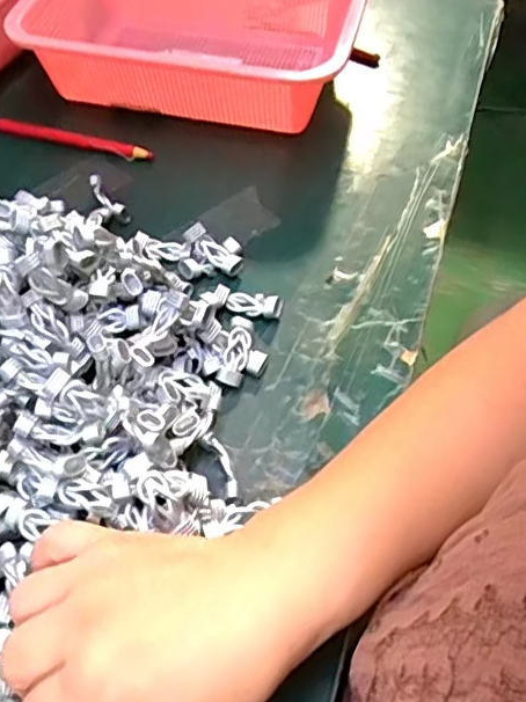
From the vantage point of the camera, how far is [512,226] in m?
1.499

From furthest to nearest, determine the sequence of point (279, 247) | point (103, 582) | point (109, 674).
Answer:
1. point (279, 247)
2. point (103, 582)
3. point (109, 674)

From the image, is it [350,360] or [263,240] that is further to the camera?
[263,240]

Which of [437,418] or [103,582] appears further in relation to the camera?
[437,418]

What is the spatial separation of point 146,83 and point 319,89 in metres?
0.138

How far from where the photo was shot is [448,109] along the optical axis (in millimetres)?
550

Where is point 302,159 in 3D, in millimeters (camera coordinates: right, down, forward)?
(31, -149, 507)

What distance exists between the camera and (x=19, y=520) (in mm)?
325

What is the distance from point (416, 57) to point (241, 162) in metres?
0.210

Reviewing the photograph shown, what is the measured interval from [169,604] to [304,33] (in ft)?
1.719

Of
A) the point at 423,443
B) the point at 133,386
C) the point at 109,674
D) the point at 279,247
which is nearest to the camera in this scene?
the point at 109,674

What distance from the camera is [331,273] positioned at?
44.4 centimetres

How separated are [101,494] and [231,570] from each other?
0.318 feet

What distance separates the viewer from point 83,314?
1.278 feet

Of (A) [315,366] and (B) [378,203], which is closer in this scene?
(A) [315,366]

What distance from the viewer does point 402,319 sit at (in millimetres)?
426

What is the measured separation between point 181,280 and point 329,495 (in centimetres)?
19.7

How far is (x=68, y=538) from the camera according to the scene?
27.6 cm

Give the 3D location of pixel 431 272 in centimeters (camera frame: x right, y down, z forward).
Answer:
(11.4, -5.3, 44.9)

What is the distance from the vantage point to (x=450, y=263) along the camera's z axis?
1.402 m

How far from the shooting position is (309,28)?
0.590m

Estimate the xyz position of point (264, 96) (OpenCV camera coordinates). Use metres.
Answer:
(0.002, -0.194, 0.495)

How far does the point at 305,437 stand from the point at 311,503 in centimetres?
10.1
